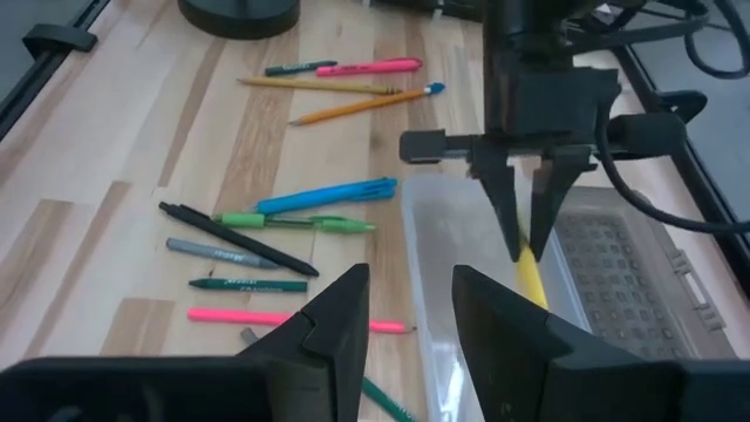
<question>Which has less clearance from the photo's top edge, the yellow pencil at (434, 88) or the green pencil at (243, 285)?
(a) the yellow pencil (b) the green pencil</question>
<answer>a</answer>
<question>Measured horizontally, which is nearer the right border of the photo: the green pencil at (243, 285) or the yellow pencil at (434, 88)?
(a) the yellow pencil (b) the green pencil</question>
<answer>a</answer>
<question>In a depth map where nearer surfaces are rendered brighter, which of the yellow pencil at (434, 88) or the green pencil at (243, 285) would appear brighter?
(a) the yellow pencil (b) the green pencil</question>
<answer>b</answer>
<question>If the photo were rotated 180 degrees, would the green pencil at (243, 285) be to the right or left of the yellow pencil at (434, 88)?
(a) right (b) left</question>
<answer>a</answer>
